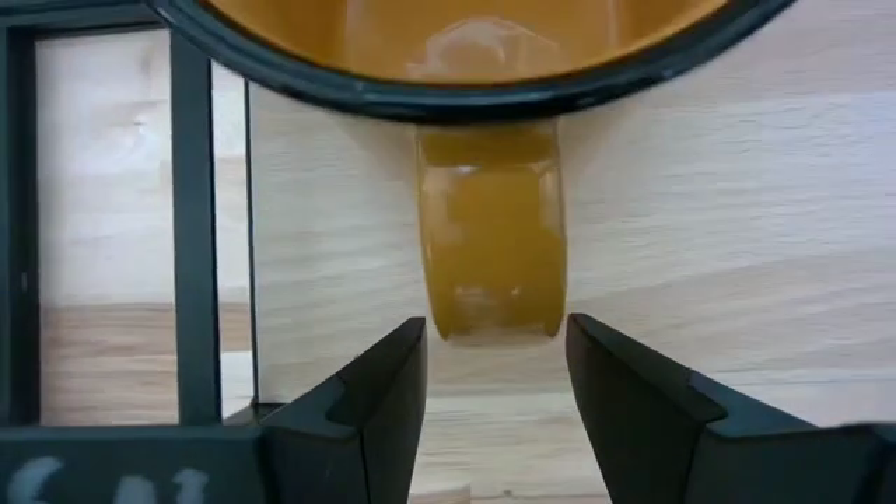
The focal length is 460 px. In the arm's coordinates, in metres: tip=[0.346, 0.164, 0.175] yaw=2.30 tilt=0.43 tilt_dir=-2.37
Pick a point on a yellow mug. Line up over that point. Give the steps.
Yellow mug: pixel (489, 245)
Going straight down, the gripper lands at: (488, 326)
Offset right in the image ≈ -0.003 m
Offset up in the image ≈ 0.020 m
Image right, in the arm's axes = (cos(yaw), sin(yaw)) = (cos(2.30), sin(2.30)) = (-0.666, 0.746)
Image up, in the arm's axes = (-sin(yaw), cos(yaw)) = (-0.746, -0.666)
Move = offset right * image right + offset up * image up = -0.003 * (-0.666, 0.746) + 0.020 * (-0.746, -0.666) = (-0.013, -0.016) m
Target = tip + move = (0.346, 0.164) + (-0.013, -0.016) = (0.333, 0.148) m
Length of the move = sqrt((-0.013)^2 + (-0.016)^2) = 0.021 m
Lined up before moving (within 0.02 m)? 0.021 >= 0.02, so no
